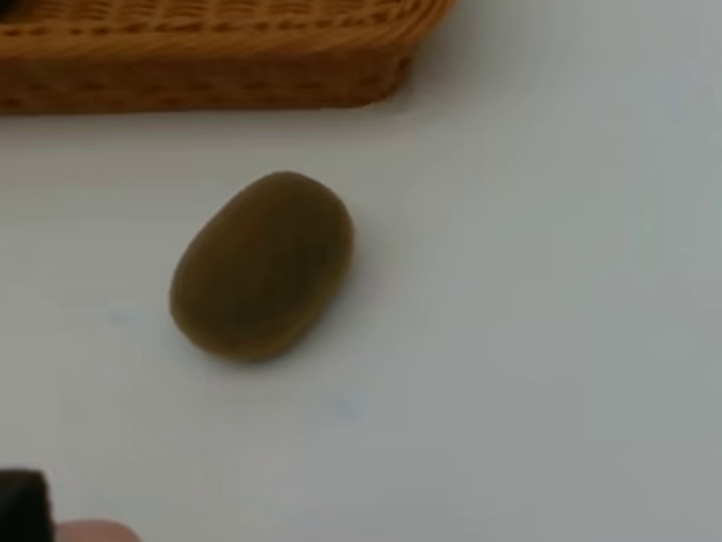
<question>Tell me the distance between the camera and the brown kiwi @ (x=260, y=264). (Unit: meters) Tell me briefly.</question>
<answer>Roughly 0.460 m.</answer>
<question>Straight-line distance, the brown kiwi @ (x=260, y=264) to the surface at (x=115, y=39)? (Unit: meters) Tell me briefly.</question>
<answer>Roughly 0.122 m in a straight line.</answer>
<question>Give me the range from the camera to the surface at (x=273, y=154). (Unit: meters) Answer in a sentence.</question>
<answer>The surface at (x=273, y=154) sits about 0.544 m away.</answer>
